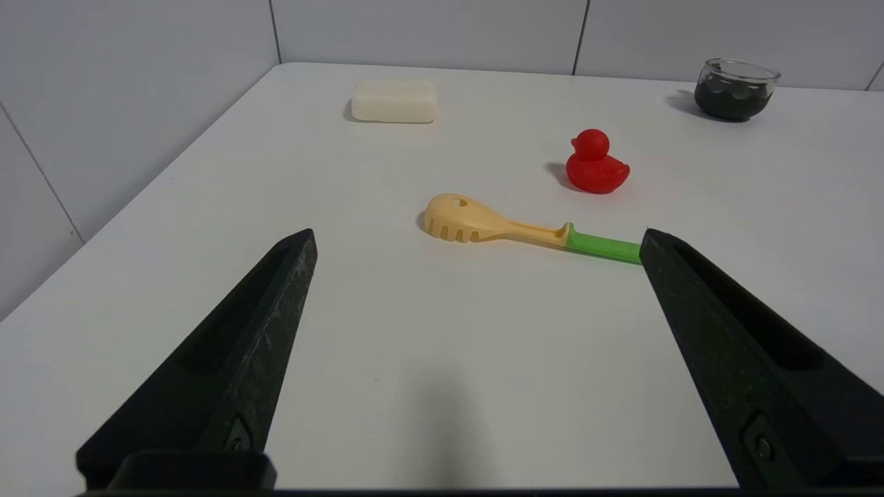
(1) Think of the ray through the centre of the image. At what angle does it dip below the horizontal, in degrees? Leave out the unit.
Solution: 40
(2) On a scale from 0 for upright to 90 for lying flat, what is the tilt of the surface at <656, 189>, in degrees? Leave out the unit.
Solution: 90
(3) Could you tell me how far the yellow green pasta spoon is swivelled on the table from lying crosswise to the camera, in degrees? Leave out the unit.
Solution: 9
